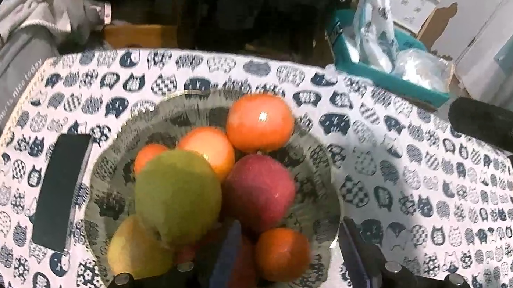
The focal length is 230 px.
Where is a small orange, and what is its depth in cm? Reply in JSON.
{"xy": [259, 122], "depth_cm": 19.3}
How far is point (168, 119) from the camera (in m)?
0.25
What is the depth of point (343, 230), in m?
0.11
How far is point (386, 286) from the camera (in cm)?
6.7
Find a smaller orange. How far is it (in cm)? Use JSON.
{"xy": [149, 151], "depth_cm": 19.5}
